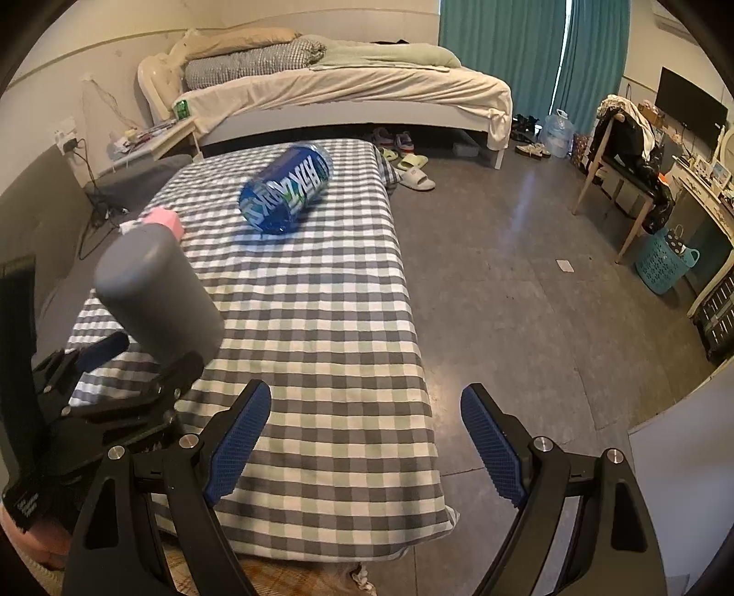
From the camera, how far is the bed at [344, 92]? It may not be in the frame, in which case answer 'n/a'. 116.2 centimeters
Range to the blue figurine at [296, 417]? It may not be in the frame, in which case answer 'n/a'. n/a
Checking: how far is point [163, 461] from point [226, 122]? 172.4 centimeters
